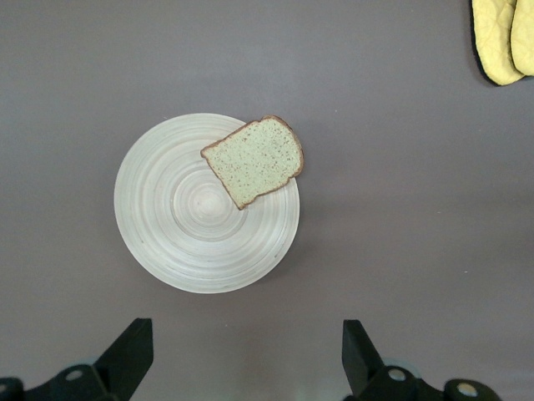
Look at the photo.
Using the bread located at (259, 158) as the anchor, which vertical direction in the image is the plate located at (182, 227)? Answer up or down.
Down.
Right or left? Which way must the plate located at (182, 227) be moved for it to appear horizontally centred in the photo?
Right.
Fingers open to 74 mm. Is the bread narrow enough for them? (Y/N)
N.
